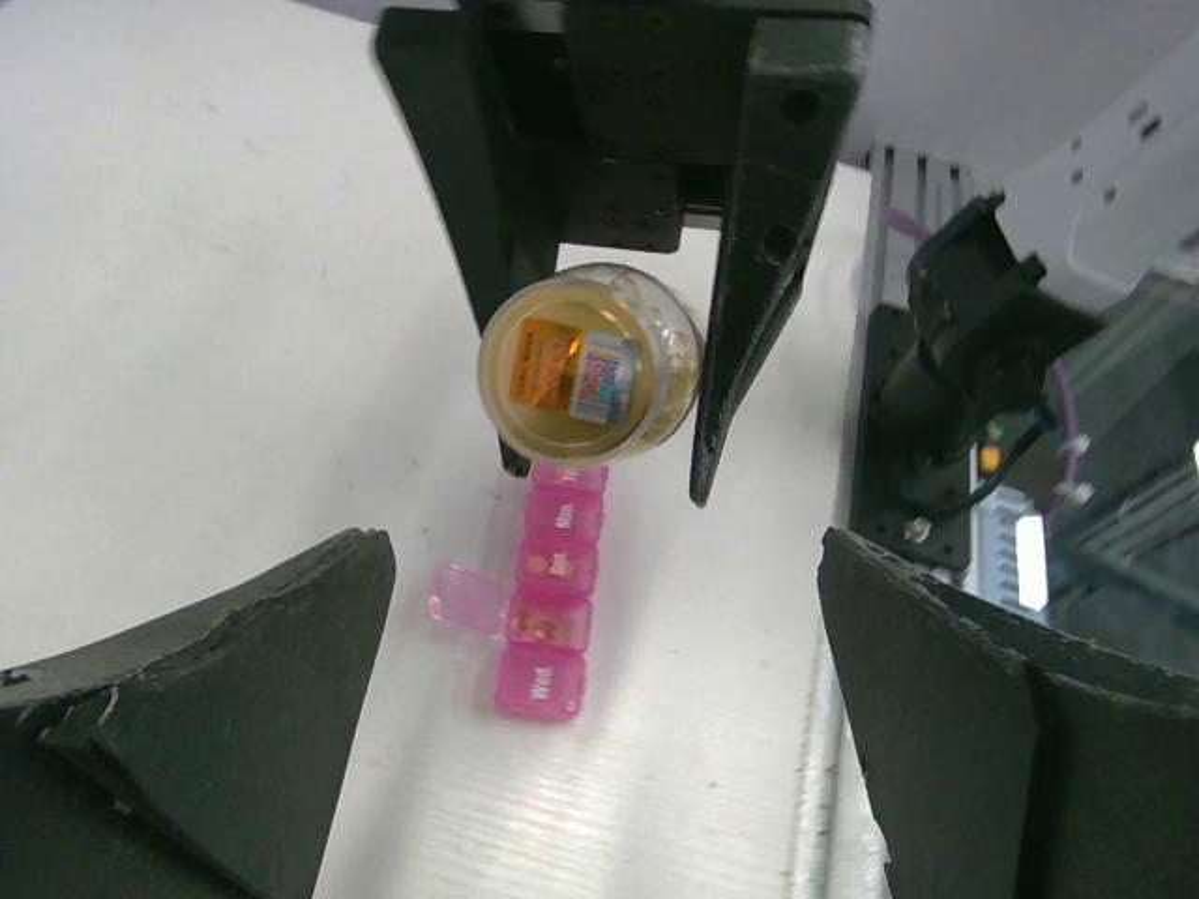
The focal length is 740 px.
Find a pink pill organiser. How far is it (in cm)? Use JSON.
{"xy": [538, 613], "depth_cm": 34.8}
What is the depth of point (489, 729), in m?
0.335
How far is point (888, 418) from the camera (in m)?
0.444
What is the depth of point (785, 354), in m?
0.486
